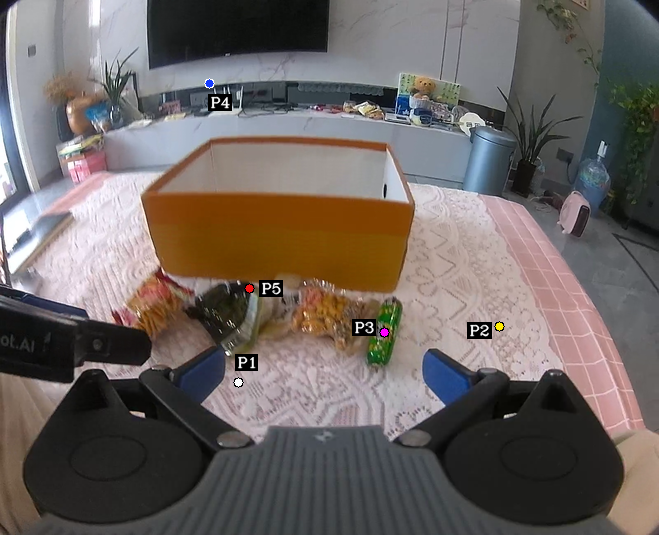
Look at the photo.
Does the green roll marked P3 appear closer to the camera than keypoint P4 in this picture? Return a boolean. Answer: true
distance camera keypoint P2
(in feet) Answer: 1.0
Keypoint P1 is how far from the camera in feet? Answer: 0.8
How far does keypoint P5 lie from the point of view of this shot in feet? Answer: 1.0
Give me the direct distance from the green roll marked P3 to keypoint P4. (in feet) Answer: 6.8
